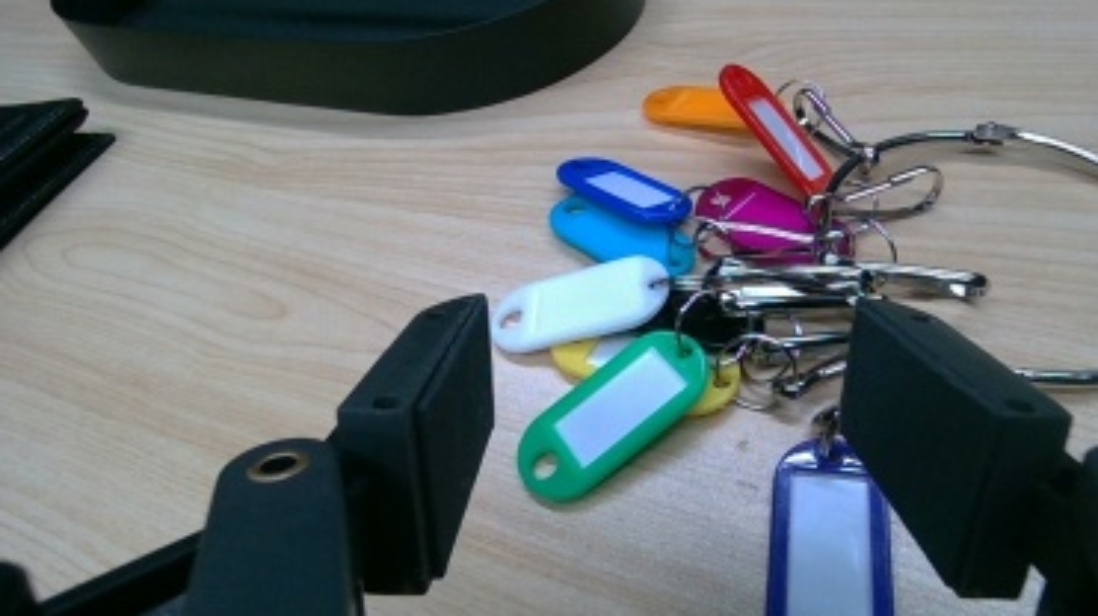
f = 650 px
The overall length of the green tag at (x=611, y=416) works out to 48 millimeters.
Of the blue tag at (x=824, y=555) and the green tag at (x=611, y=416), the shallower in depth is the blue tag.
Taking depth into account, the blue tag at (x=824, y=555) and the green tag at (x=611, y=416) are 50 millimeters apart.
